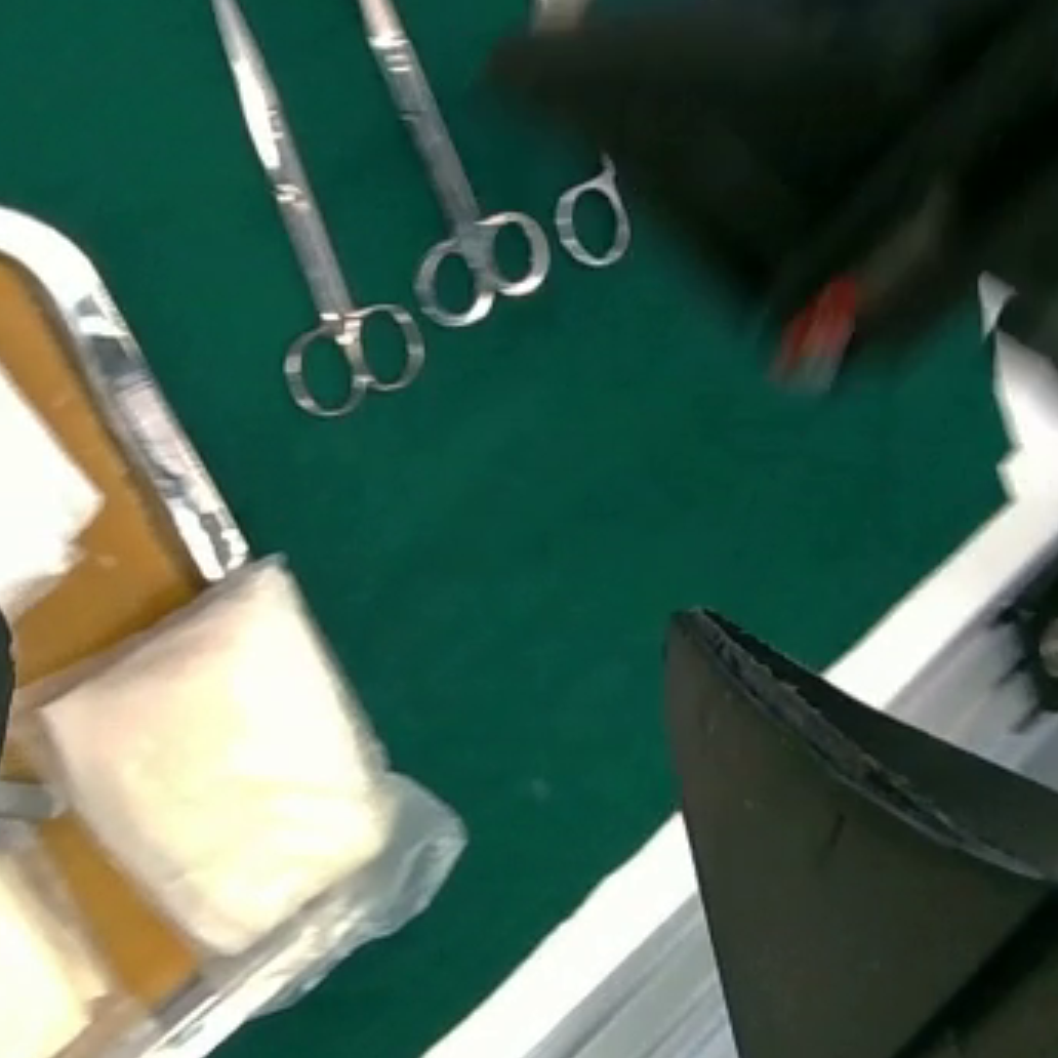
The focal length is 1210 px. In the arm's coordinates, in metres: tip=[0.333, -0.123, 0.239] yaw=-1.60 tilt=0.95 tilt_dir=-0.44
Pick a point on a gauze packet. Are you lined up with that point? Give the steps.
Gauze packet: at (219, 742)
Spot straight below the gripper: (6, 527)
Gap right in the picture ≈ 0.058 m
Gap up in the picture ≈ -0.064 m
Picture right, in the arm's axes = (cos(yaw), sin(yaw)) = (cos(-1.60), sin(-1.60)) = (-0.029, -1.000)
Picture up, in the arm's axes = (-sin(yaw), cos(yaw)) = (1.000, -0.029)
Move = gap right · picture right + gap up · picture up = 0.058 · (-0.029, -1.000) + (-0.064) · (1.000, -0.029) = (-0.066, -0.056) m
New position = tip + move = (0.333, -0.123) + (-0.066, -0.056) = (0.267, -0.179) m
Length of the move = √((-0.066)² + (-0.056)²) = 0.087 m
Lined up (within 0.02 m)? 0.087 ≥ 0.02, so no
